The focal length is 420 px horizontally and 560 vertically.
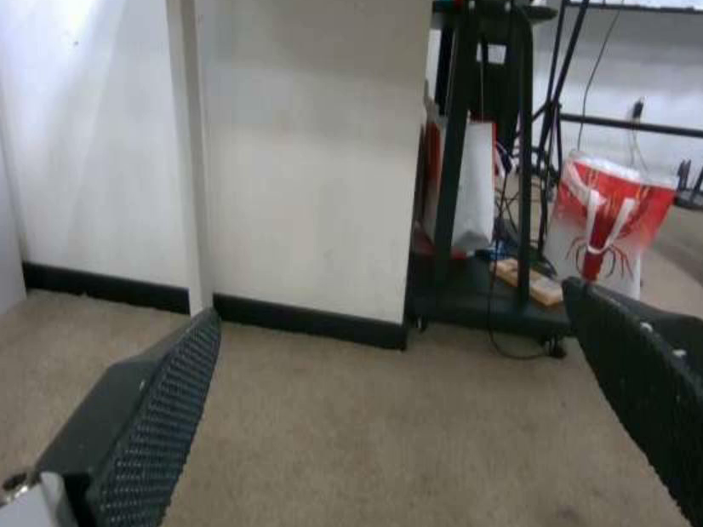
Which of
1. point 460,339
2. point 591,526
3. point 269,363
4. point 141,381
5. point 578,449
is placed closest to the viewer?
point 141,381

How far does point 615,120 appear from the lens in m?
2.51

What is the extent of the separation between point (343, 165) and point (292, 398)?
366mm

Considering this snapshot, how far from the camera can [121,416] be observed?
0.08 meters

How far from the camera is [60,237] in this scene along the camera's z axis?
98.3 cm

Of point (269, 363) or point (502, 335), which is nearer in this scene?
point (269, 363)

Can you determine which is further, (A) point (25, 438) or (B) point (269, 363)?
(B) point (269, 363)

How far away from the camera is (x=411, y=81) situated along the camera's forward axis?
812 millimetres

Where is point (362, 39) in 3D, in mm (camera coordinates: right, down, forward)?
(23, -321, 801)

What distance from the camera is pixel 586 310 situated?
11.3 centimetres

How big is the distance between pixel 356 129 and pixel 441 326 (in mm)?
448

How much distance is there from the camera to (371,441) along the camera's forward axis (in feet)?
2.38

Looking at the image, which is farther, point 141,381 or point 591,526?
point 591,526

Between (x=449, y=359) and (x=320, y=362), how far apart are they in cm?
29.6

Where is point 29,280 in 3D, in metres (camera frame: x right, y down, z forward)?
(-0.789, 0.031, 1.015)

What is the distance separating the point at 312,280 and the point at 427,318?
0.965 ft

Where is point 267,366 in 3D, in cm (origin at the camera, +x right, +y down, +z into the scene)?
(-17.4, 16.2, 86.8)

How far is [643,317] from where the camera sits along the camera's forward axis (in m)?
0.10

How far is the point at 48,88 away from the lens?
889 millimetres

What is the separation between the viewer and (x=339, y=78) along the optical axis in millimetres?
823

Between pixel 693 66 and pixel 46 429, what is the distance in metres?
3.45

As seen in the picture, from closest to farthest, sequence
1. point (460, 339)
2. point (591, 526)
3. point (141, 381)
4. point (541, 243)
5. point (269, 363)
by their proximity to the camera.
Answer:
point (141, 381) < point (591, 526) < point (269, 363) < point (460, 339) < point (541, 243)

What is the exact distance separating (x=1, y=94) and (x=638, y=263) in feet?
5.45
